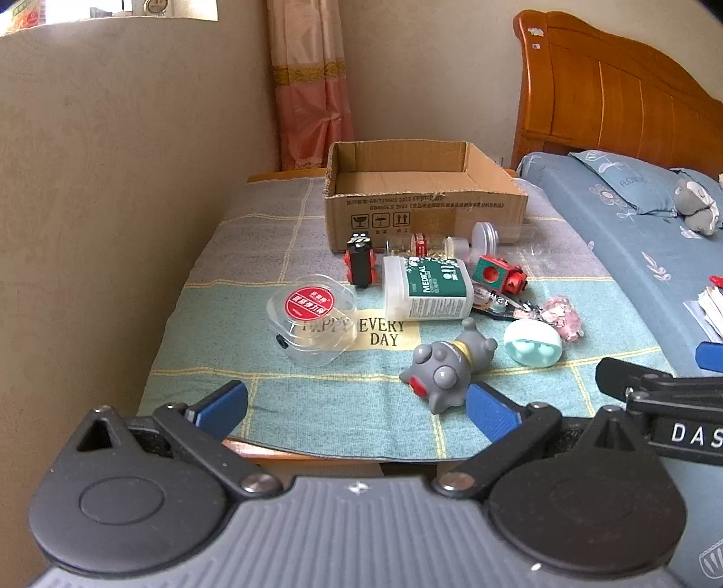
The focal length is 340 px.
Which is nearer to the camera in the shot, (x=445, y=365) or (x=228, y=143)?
(x=445, y=365)

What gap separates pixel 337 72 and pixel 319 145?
247mm

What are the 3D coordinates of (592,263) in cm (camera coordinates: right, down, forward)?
(32.8, -5.5, 38.5)

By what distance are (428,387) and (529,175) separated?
112.4cm

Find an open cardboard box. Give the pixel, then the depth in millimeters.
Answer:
(425, 199), 361 millimeters

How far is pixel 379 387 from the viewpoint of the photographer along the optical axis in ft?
0.883

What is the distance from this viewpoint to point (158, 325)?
0.399 metres

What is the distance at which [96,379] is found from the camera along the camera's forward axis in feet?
0.883

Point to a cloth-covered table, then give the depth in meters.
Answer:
(326, 407), 0.258 meters

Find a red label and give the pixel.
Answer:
(311, 315)

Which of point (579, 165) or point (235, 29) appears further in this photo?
point (579, 165)

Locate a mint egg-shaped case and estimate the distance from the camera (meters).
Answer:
(533,346), 0.267 meters

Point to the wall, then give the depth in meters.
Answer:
(113, 204), 0.297 meters

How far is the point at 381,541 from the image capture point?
0.044 meters

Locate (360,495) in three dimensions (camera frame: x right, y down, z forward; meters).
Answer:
(0.001, 0.036, 0.056)

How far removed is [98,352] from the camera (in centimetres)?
27.6

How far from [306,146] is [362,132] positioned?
0.369 metres

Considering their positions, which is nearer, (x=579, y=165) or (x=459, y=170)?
(x=459, y=170)

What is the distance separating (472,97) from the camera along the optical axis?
1119mm

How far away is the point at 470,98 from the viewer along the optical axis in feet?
3.681

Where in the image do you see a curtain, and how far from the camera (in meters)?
[312,91], 0.852 meters

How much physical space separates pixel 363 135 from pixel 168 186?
3.351 feet

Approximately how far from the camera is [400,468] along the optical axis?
22.3 cm
